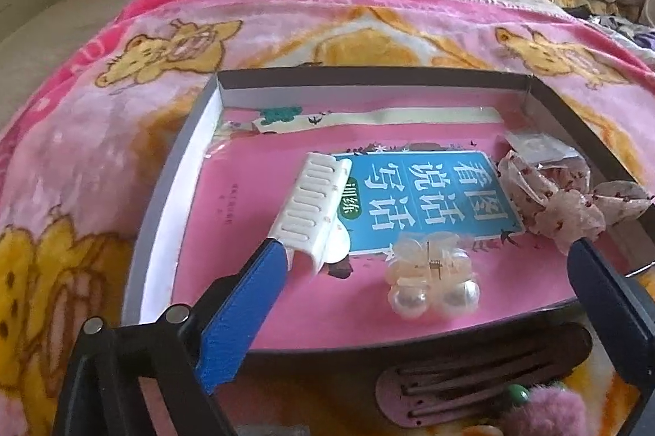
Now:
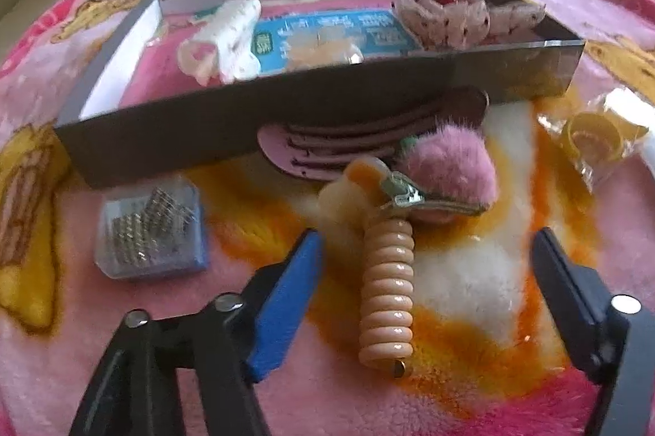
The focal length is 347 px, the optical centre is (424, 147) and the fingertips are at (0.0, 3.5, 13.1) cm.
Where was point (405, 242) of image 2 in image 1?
out of view
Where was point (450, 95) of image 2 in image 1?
[555, 330]
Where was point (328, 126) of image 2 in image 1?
[433, 361]
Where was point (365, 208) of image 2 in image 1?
out of view
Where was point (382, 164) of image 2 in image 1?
[496, 431]
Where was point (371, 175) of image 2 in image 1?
out of view
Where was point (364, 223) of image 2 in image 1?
out of view
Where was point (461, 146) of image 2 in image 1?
[566, 414]
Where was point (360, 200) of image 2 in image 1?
out of view
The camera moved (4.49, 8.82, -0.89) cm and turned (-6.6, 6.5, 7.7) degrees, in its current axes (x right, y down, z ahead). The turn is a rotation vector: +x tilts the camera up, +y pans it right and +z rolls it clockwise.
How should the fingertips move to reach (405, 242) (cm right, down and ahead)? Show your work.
Match in image 1: out of view, so can't triangulate
Estimated depth ≈ 11.5 cm
Right of the camera = (x − centre x) × depth ÷ focal length = (405 − 424) × 11.5 ÷ 347 = -0.6 cm
Down from the camera = (y − centre y) × depth ÷ focal length = (242 − 147) × 11.5 ÷ 347 = 3.1 cm
From the fingertips = (right, down, depth) − fingertips = (-0.6, 3.1, 11.5) − (0.0, 3.5, 13.1) = (-0.6, -0.4, -1.6) cm
Between the fingers? yes
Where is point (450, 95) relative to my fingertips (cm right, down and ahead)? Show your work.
Match in image 1: (555, 330)
Lens distortion: too large to triangulate
Estimated depth ≈ 16.6 cm
Right of the camera = (x − centre x) × depth ÷ focal length = (450 − 424) × 16.6 ÷ 347 = 1.2 cm
Down from the camera = (y − centre y) × depth ÷ focal length = (95 − 147) × 16.6 ÷ 347 = -2.5 cm
From the fingertips = (right, down, depth) − fingertips = (1.2, -2.5, 16.6) − (0.0, 3.5, 13.1) = (1.2, -6.0, 3.5) cm
Between the fingers? no
